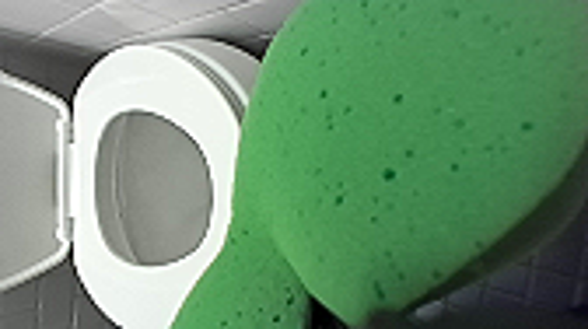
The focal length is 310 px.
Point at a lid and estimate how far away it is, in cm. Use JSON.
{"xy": [33, 110], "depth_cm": 50.6}
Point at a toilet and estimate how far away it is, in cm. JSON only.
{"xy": [117, 173], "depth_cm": 53.9}
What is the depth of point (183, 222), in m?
0.591
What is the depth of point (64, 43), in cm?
57.9
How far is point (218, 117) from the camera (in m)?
0.330
